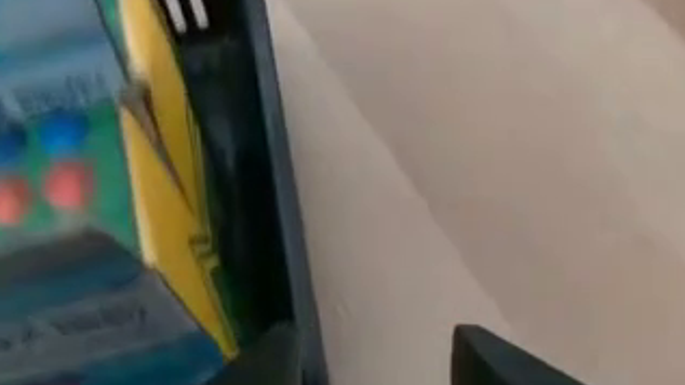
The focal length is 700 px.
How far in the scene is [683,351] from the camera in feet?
0.575

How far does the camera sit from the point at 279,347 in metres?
0.093

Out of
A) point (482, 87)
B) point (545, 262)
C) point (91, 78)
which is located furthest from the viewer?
point (482, 87)

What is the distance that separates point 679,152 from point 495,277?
0.214 feet

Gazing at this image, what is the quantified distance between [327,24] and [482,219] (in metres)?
0.082

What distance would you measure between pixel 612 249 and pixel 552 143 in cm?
3.5

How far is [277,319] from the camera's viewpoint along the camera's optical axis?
0.605 ft

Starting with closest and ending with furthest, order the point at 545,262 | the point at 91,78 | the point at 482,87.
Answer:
the point at 91,78
the point at 545,262
the point at 482,87

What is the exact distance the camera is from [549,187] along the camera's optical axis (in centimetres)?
19.8

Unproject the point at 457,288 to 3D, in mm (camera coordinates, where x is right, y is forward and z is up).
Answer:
(30, 186, -26)

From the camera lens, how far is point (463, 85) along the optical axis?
215 millimetres

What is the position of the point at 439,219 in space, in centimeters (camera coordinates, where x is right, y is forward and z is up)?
(2.7, 19.6, -0.8)

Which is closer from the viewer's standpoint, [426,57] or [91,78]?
[91,78]

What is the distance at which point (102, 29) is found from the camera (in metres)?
0.094

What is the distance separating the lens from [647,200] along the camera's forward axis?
19.5 cm

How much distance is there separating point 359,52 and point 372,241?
2.52 inches

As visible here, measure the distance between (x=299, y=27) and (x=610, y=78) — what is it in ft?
0.318

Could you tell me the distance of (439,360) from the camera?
17.8 centimetres

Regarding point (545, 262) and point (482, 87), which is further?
point (482, 87)

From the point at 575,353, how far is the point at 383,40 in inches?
4.35

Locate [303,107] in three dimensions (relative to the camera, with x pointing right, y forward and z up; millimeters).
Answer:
(-12, 215, 26)

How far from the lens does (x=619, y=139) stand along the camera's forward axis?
0.204 metres
